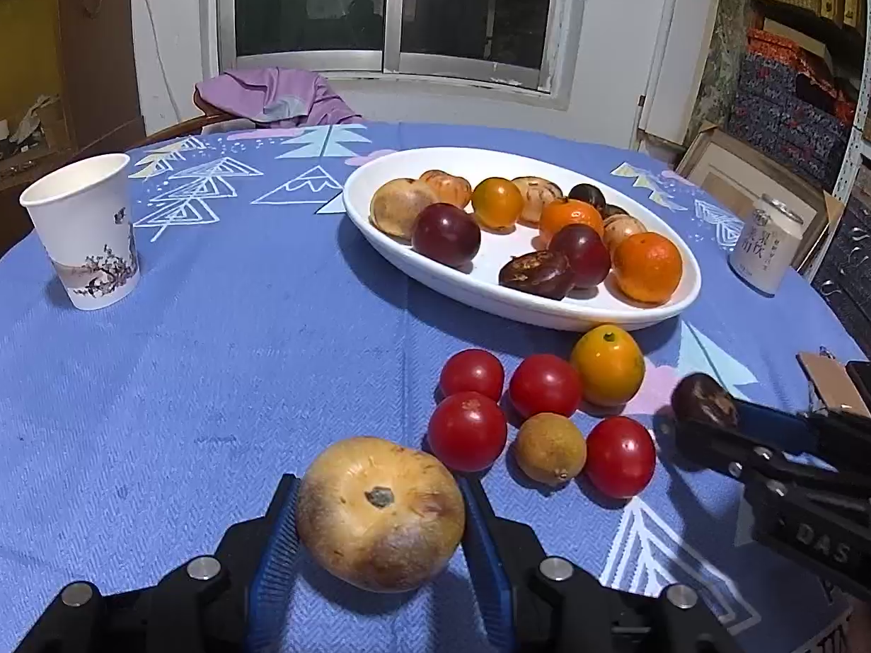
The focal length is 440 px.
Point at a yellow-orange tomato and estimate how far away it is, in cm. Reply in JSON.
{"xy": [497, 201], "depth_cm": 27.5}
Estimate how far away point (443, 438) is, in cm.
15.2
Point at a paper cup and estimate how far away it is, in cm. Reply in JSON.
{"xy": [80, 205], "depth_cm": 17.9}
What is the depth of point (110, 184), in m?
0.188
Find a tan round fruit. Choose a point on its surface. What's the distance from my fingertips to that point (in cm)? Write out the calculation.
Where the fingertips would meet: pixel (377, 493), depth ≈ 13.1 cm
Tan round fruit: pixel (378, 518), depth ≈ 10.0 cm
Ahead = object depth − fingertip depth = 10.0 − 13.1 = -3.1 cm
Right of the fingertips ≈ 0.0 cm
Down from the fingertips ≈ -0.2 cm
Total distance = √(ahead² + right² + down²) = √((-3.1)² + 0.0² + (-0.2)²) = 3.1 cm
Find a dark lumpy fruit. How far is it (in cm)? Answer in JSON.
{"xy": [540, 272], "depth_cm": 20.5}
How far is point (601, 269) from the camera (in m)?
0.222
